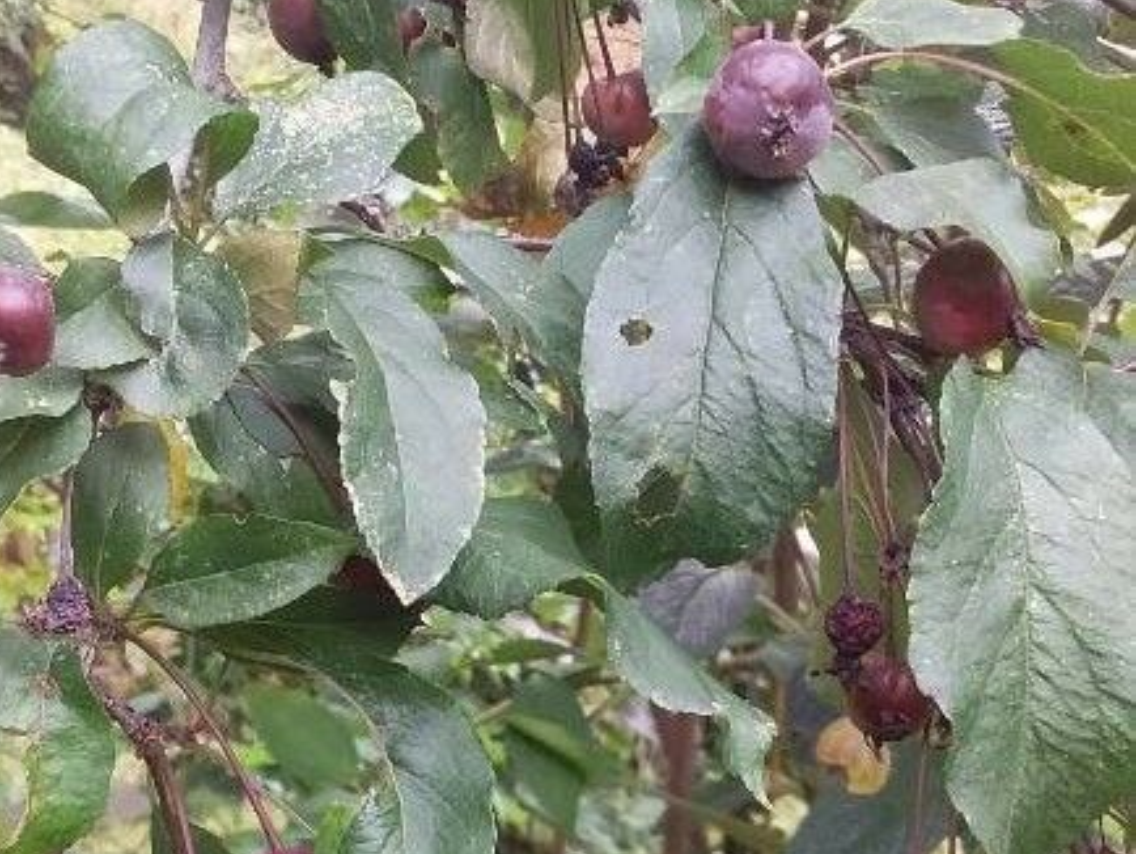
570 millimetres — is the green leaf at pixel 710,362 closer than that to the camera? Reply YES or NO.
YES.
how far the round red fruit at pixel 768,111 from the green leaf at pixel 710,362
Roughly 44 millimetres.
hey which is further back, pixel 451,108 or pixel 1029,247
Pixel 451,108.
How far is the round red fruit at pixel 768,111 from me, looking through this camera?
Roughly 439 millimetres.
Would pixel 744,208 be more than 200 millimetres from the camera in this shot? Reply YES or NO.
YES.
